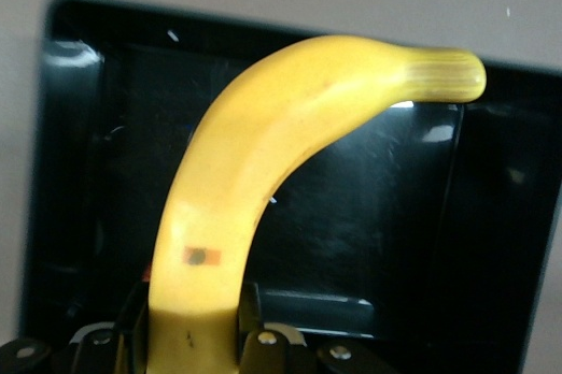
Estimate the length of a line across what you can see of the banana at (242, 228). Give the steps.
Actual span ≈ 12.9 cm
Edges: (148, 346), (390, 44)
Span in pixels = √((390 − 148)² + (346 − 44)²) = 387 px
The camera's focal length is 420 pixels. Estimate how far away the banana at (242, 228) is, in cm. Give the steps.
Distance = focal length × actual span ÷ span in pixels = 420 × 12.9 ÷ 387 = 14.0 cm
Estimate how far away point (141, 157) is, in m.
0.335
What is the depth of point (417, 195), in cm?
35.1
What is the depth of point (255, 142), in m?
0.129
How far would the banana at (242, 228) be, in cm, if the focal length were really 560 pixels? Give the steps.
Distance = focal length × actual span ÷ span in pixels = 560 × 12.9 ÷ 387 = 18.7 cm
